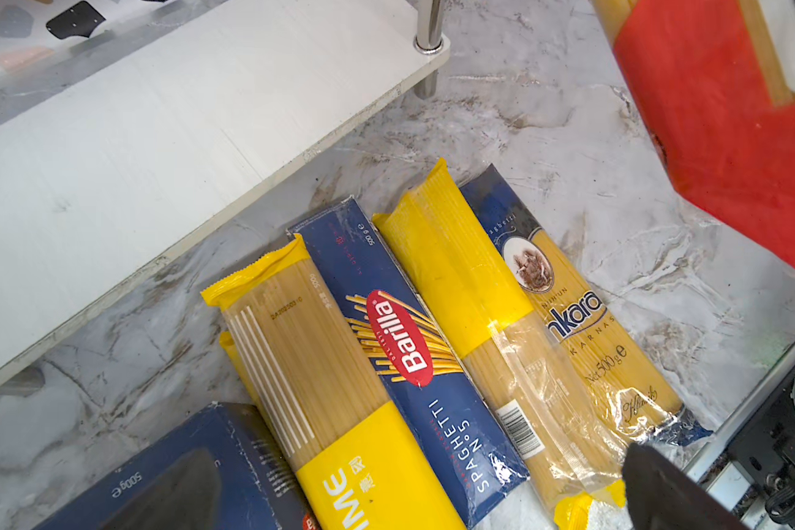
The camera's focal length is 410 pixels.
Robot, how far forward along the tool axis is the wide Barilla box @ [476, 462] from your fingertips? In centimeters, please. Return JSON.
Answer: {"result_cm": 13.9}
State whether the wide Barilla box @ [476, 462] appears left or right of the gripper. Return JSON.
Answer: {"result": "right"}
